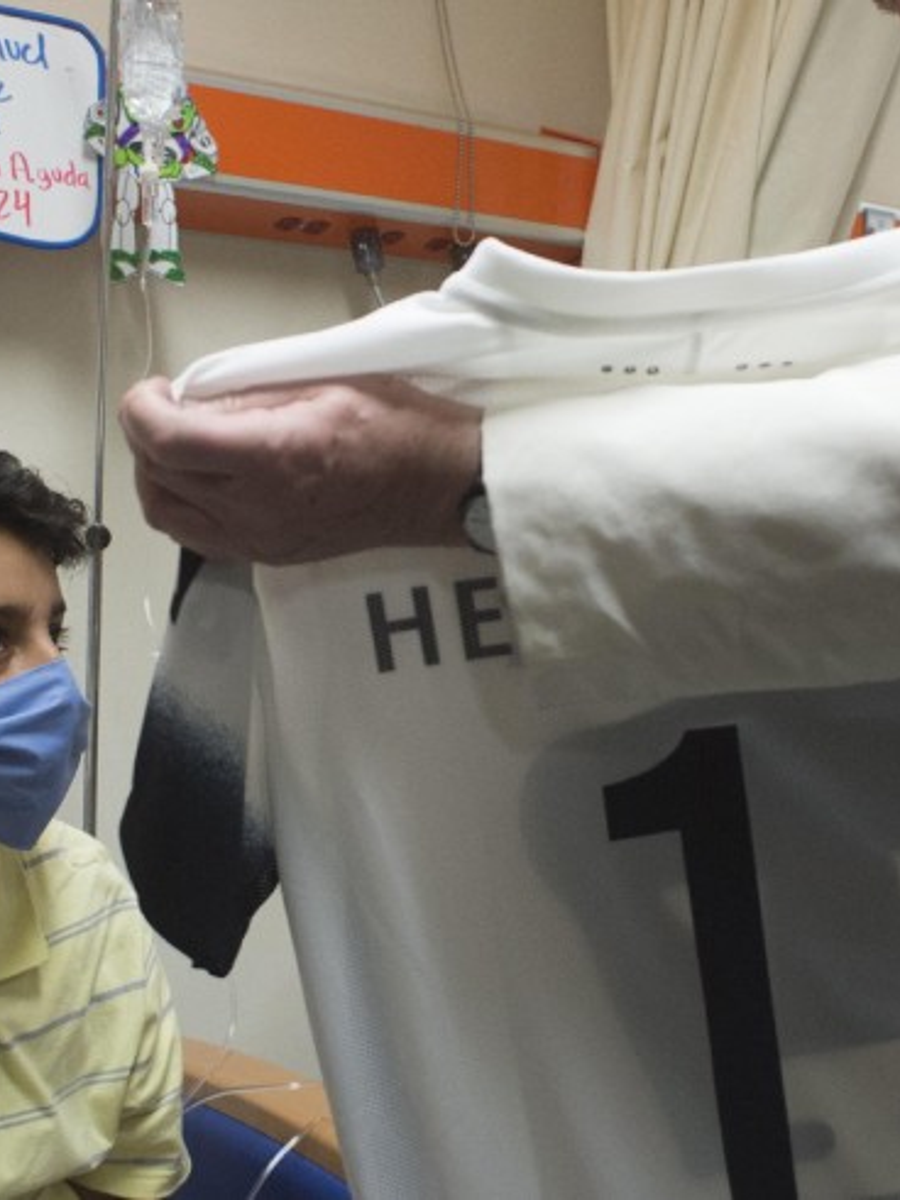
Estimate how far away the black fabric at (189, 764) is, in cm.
74.9
